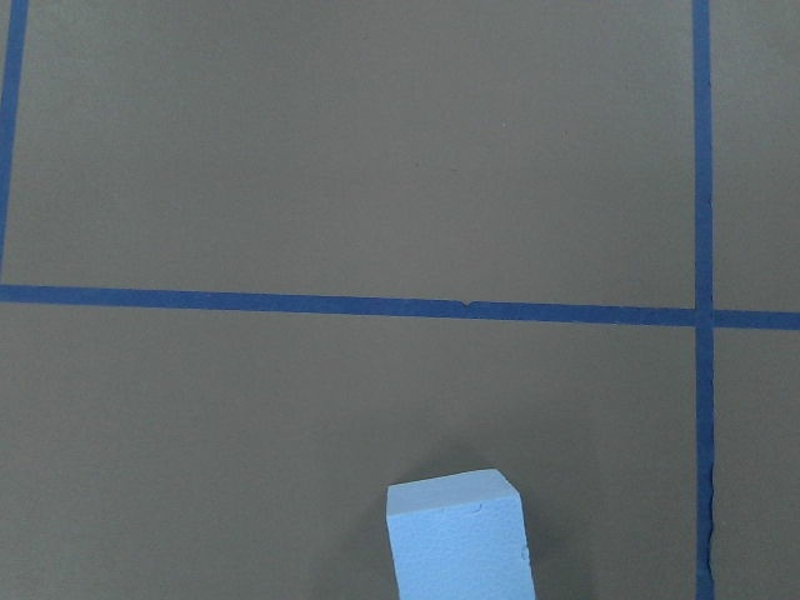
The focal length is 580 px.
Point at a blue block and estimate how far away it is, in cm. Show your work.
Pixel: (456, 528)
Endpoints: (393, 552), (524, 532)
Size in the image = sqrt((524 - 393)^2 + (552 - 532)^2) = 133 px
Actual size: about 5.8 cm
Depth = focal length * actual size / size in the image = 580 * 5.8 / 133 = 25.3 cm
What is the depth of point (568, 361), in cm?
32.7
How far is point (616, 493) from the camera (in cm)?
32.2
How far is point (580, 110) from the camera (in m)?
0.337
